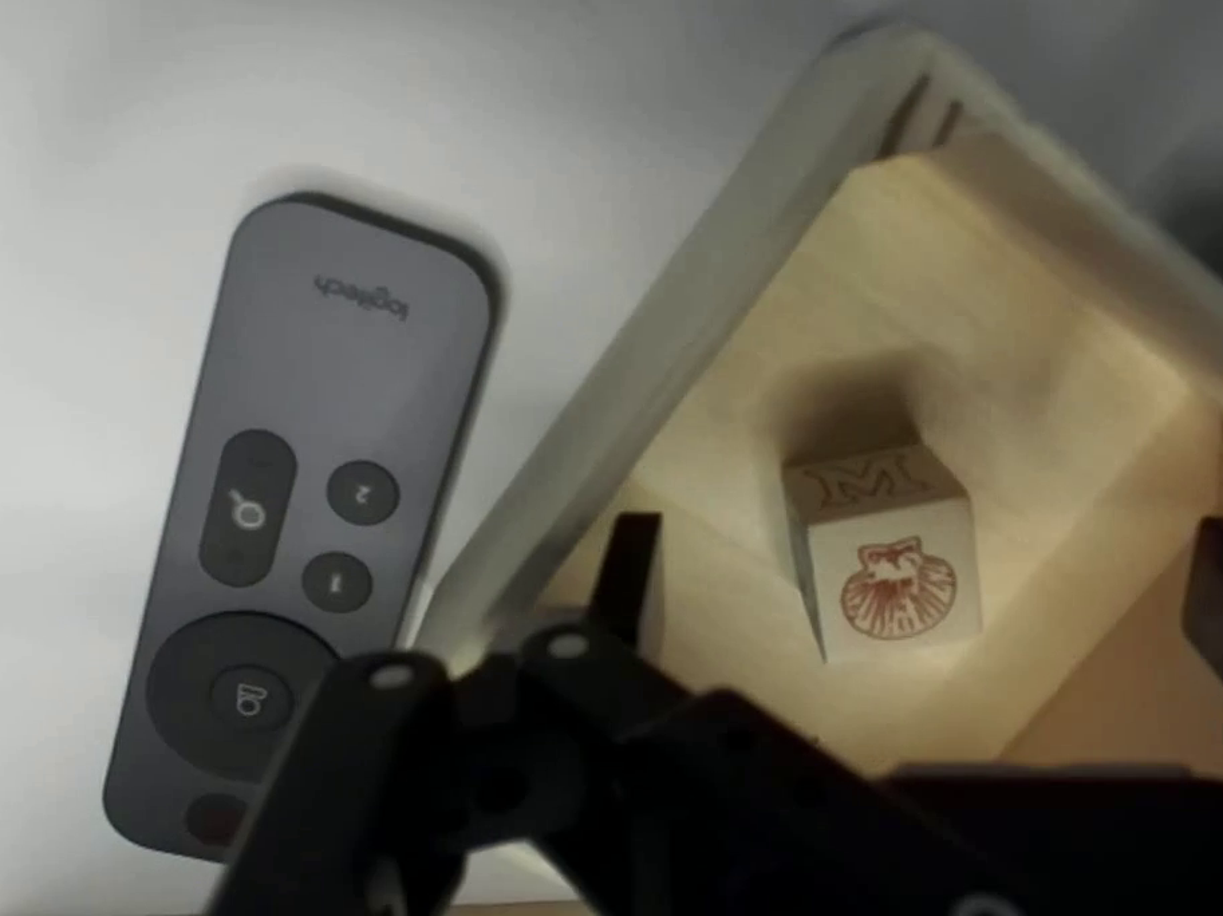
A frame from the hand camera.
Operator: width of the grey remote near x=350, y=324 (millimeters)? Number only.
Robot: 46
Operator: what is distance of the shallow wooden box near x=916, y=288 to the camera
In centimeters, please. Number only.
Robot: 19.2
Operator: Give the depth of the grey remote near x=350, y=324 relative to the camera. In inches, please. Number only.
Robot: 7.0
